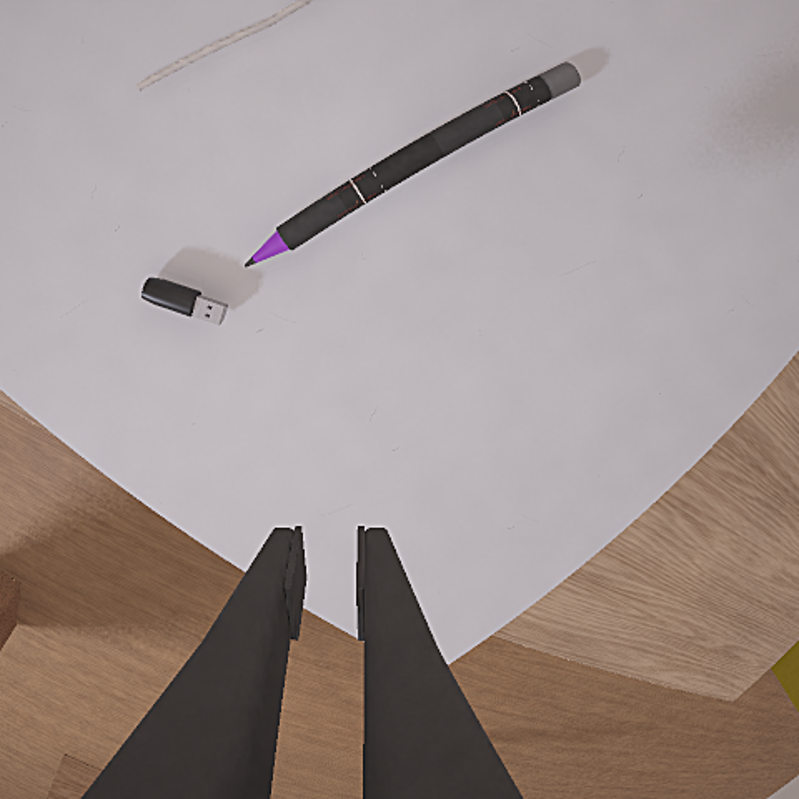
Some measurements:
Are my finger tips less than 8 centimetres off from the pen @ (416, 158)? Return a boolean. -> false
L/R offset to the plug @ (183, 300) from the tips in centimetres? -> left by 6.1
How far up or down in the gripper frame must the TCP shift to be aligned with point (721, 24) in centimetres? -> up by 17.6
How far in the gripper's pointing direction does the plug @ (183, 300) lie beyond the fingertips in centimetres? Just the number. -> 8.9
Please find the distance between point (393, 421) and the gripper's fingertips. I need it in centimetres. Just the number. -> 10.4
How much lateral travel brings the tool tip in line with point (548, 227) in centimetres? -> right by 8.0
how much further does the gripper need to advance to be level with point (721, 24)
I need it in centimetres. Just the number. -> 10.0
